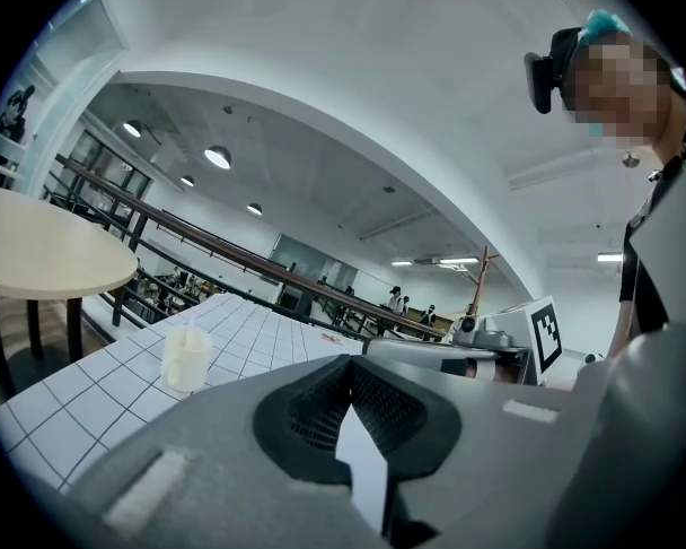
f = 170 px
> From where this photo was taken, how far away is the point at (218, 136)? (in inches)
125.5in
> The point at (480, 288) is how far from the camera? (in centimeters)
97.8cm
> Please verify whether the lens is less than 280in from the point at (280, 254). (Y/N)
Y
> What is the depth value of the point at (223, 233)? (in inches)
206.1in
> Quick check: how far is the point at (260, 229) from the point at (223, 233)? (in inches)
51.8in
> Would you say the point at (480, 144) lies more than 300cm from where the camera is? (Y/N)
N
